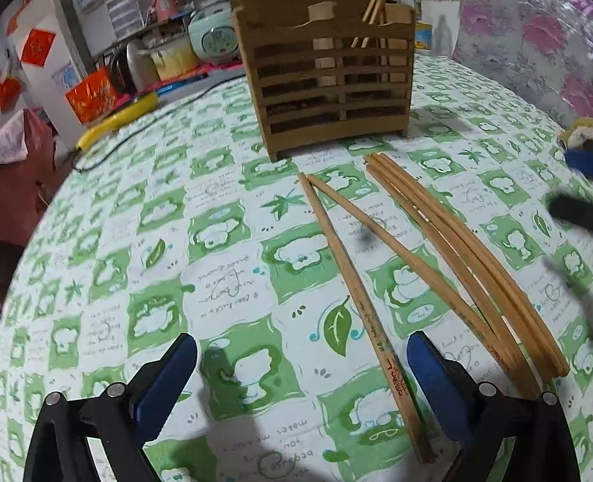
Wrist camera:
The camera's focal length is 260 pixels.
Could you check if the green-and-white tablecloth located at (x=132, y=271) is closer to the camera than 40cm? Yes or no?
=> yes
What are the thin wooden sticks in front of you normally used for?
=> Picking up food
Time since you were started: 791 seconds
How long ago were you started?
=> I was started 791 seconds ago.
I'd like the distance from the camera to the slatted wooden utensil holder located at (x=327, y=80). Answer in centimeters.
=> 18.1
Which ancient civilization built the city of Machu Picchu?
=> Machu Picchu was built by the Inca civilization.
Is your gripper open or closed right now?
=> Open
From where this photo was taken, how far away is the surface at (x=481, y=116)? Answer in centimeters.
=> 26.2
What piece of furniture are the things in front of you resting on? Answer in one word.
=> Table
